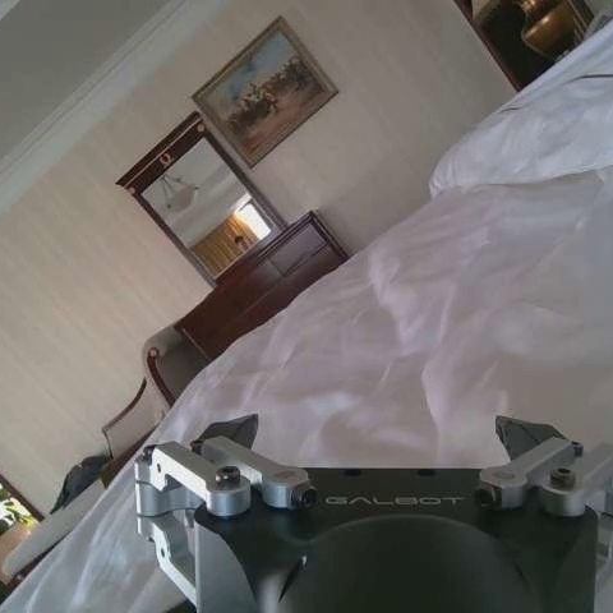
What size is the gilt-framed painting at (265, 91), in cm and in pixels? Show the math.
Actual size ≈ 79.3 cm
Endpoints: (220, 131), (309, 54)
Apparent size = √((309 − 220)² + (131 − 54)²) = 118 px
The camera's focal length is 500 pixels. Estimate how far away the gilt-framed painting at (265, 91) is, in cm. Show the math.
Depth = focal length × actual size / apparent size = 500 × 79.3 / 118 = 336.0 cm
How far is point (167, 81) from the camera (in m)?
3.39
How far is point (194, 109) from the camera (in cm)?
341.8
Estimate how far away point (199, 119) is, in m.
3.39
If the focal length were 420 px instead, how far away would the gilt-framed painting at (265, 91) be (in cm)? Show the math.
Depth = focal length × actual size / apparent size = 420 × 79.3 / 118 = 282.3 cm
